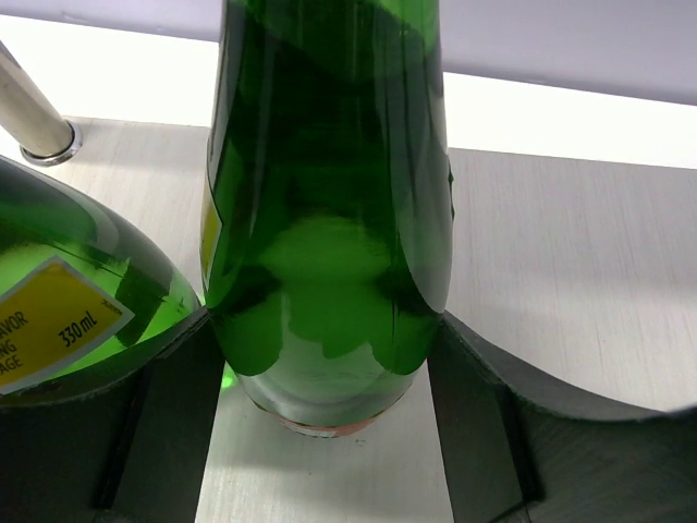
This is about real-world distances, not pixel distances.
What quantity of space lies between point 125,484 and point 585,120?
36.7 centimetres

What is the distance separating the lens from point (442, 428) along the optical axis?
0.123m

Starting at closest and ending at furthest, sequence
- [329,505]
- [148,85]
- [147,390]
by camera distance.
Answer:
1. [147,390]
2. [329,505]
3. [148,85]

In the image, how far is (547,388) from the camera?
0.258 ft

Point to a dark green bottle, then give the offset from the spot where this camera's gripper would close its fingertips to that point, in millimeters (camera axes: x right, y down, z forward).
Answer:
[327,218], offset (2, -27, -60)

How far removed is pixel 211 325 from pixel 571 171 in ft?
0.678

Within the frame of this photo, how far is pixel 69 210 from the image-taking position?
99mm

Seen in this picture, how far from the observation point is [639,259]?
0.698 ft

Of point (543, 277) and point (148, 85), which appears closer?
point (543, 277)

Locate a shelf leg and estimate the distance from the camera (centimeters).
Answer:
(33, 120), 19.9 centimeters

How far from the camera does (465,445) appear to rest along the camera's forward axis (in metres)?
0.100

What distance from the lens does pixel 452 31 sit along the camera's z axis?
314mm

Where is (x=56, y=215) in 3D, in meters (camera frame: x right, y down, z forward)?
(-0.065, -0.011, 0.094)

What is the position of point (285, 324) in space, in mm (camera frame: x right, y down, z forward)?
(-15, 15, 104)

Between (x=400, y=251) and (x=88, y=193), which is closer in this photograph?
(x=400, y=251)

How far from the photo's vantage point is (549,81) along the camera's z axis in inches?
13.51

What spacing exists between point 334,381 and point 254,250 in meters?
0.046

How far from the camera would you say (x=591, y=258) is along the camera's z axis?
21.2cm

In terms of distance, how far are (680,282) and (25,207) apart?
10.33 inches
